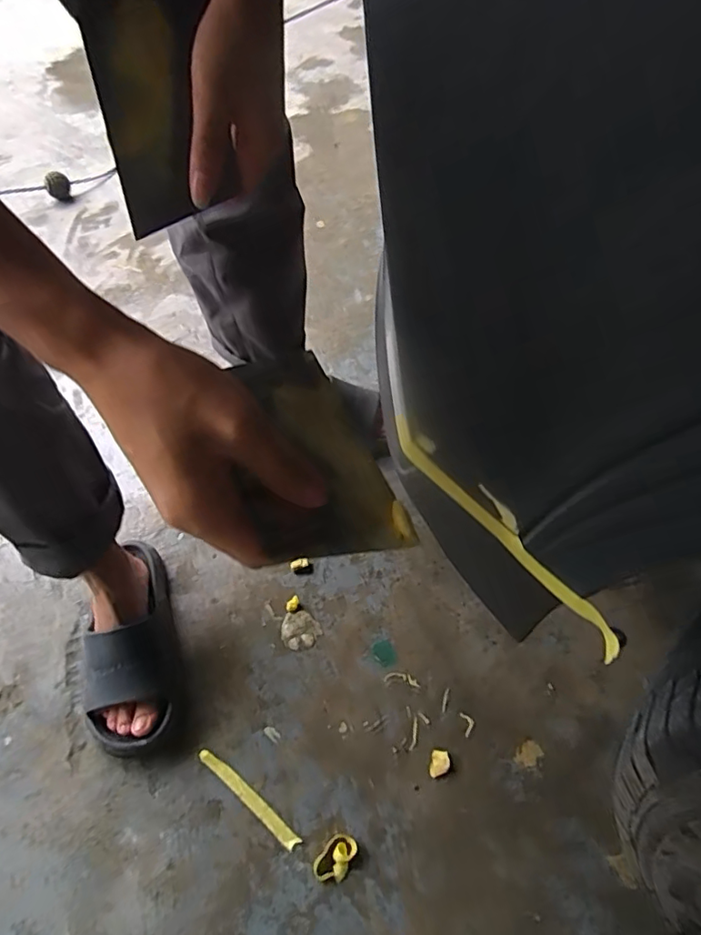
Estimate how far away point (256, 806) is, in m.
0.591
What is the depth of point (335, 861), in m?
0.548
